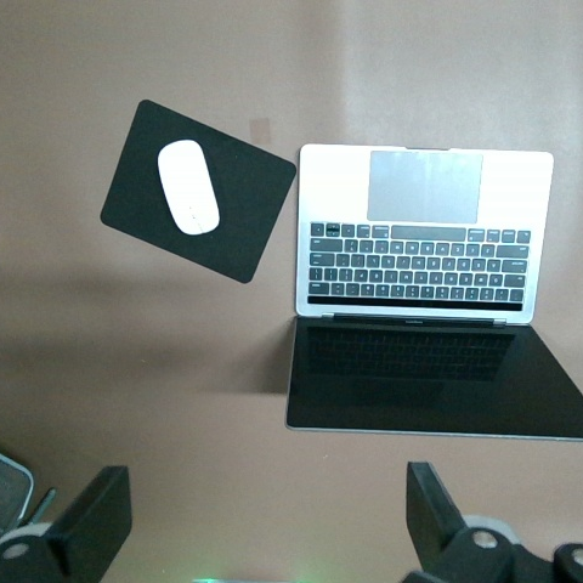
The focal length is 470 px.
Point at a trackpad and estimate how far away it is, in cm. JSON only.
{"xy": [415, 187], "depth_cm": 57.0}
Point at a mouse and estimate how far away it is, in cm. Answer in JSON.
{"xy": [184, 175], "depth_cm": 56.0}
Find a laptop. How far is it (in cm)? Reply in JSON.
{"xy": [419, 243], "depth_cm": 58.4}
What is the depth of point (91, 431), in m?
0.654
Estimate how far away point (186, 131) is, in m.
0.570
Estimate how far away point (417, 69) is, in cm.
55.0
